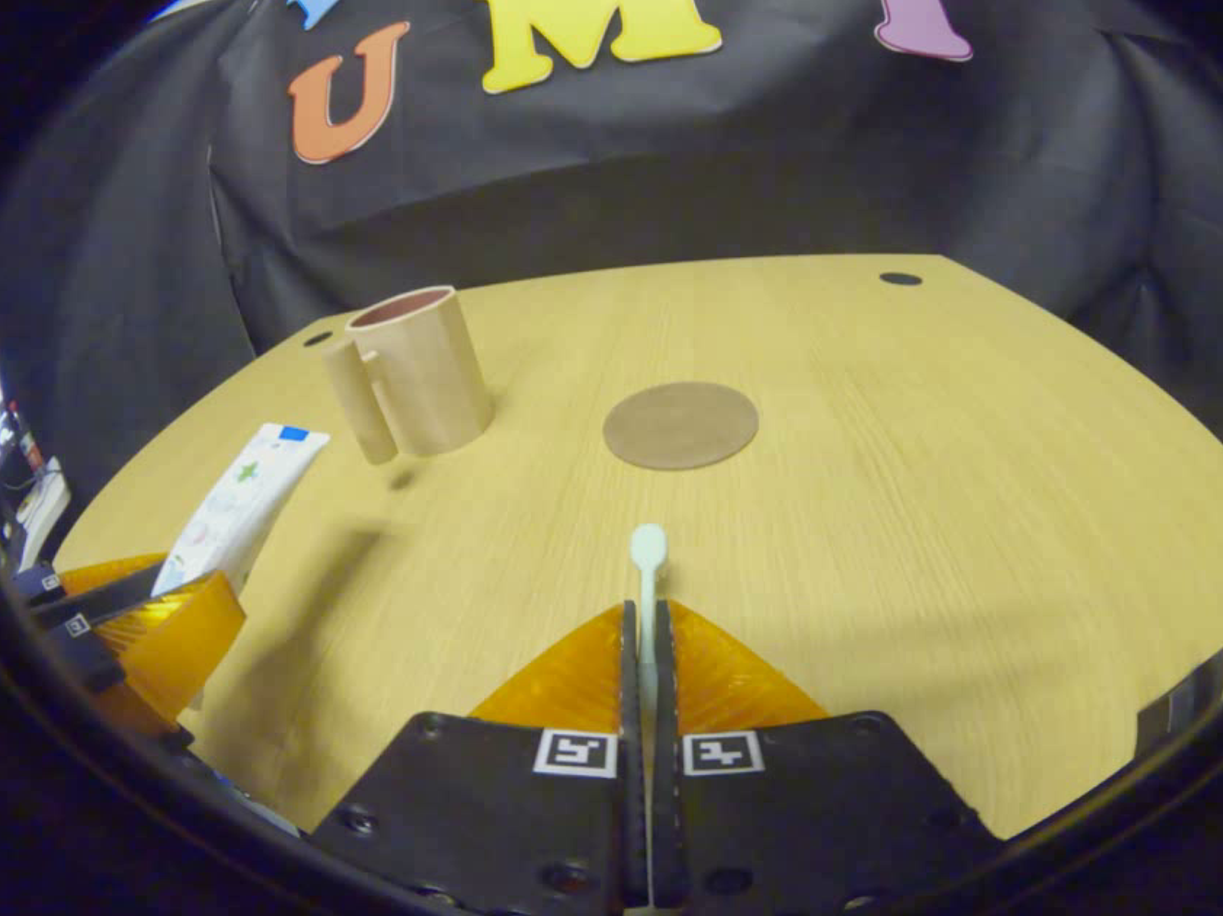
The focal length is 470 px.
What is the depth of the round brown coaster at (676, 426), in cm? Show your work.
Real size ≈ 9.7 cm
Opposite edges: (604, 426), (758, 426)
Size in the image = 758 - 604 = 154 px
Distance = focal length * real size / size in the image = 470 * 9.7 / 154 = 29.6 cm
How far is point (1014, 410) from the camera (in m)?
0.250
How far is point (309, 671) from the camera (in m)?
0.140
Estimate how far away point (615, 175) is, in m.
0.582
